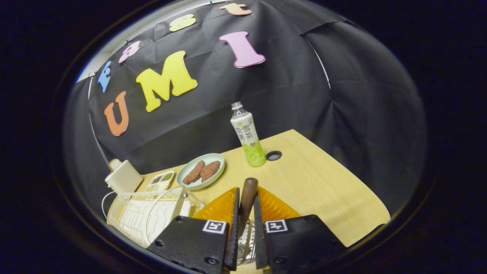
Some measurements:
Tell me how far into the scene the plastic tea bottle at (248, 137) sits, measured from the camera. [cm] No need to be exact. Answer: Roughly 32 centimeters
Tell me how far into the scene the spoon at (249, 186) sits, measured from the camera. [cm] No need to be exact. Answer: Roughly 12 centimeters
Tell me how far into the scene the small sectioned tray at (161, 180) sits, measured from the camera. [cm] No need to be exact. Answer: Roughly 42 centimeters
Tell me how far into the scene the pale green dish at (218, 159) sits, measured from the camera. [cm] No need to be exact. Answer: Roughly 46 centimeters
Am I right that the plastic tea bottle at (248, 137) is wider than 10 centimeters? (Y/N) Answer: N
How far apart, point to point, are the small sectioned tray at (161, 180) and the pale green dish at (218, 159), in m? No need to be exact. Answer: Roughly 0.31 meters
